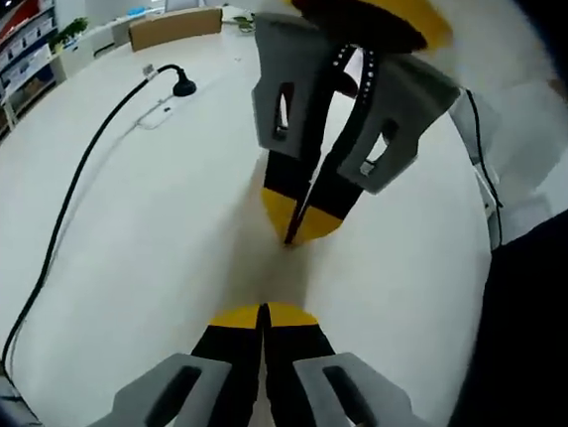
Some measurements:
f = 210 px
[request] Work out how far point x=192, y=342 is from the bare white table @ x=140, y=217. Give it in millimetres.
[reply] Just about 117 mm.
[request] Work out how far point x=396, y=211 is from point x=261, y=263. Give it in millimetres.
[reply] Just about 161 mm.
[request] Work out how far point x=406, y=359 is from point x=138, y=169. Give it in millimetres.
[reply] Just about 333 mm.
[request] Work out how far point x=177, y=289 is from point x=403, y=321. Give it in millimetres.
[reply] Just about 201 mm.
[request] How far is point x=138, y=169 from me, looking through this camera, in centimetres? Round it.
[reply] Maybe 18 cm.
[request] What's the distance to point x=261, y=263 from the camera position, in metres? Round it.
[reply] The depth is 0.16 m.
